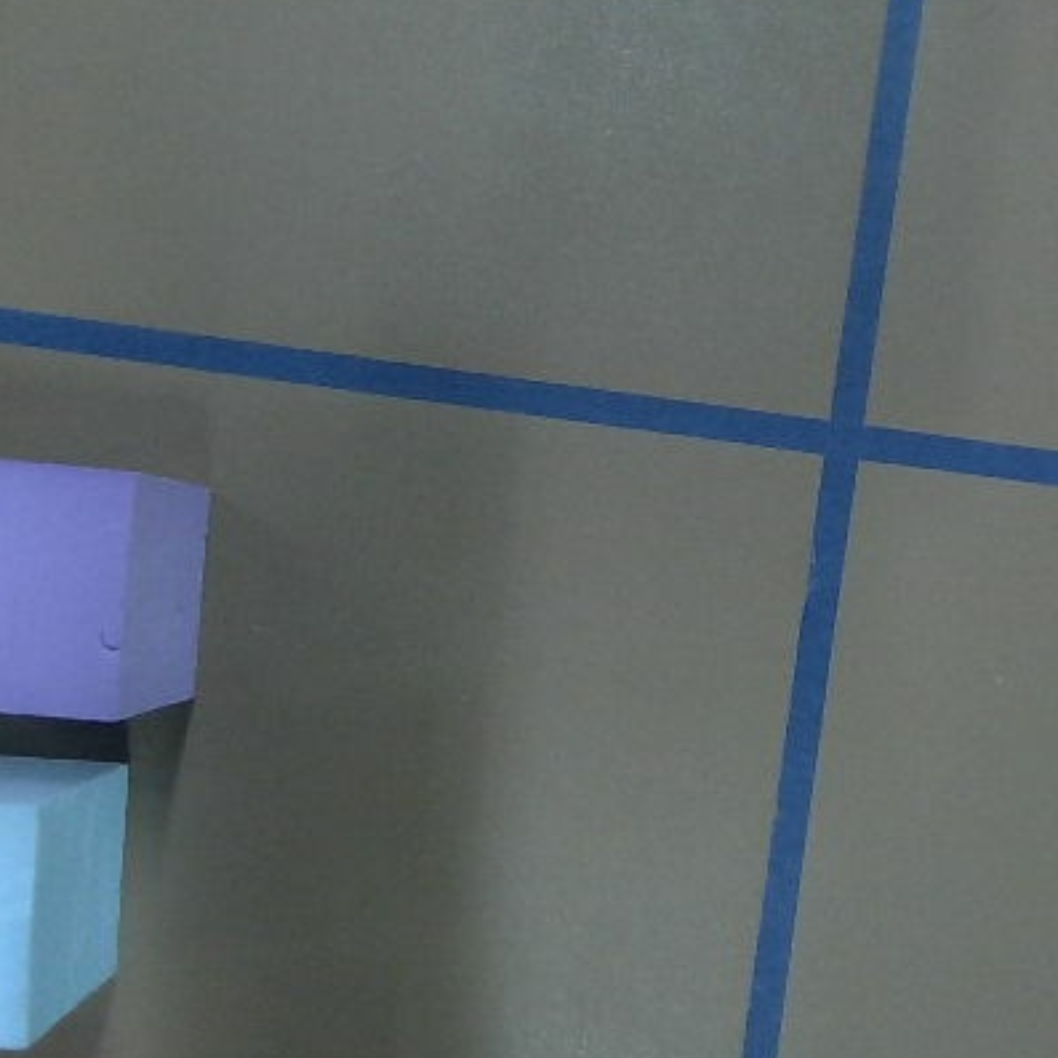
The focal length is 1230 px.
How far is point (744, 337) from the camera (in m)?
0.361
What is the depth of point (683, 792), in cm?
35.9
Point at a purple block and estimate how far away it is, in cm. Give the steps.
Position in the image: (35, 584)
Opposite edges: (26, 712), (48, 465)
Size in the image = √((48 - 26)² + (712 - 465)²) = 248 px
True size ≈ 6.0 cm
Distance = focal length × true size / size in the image = 1230 × 6.0 / 248 = 29.8 cm
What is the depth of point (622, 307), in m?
0.360
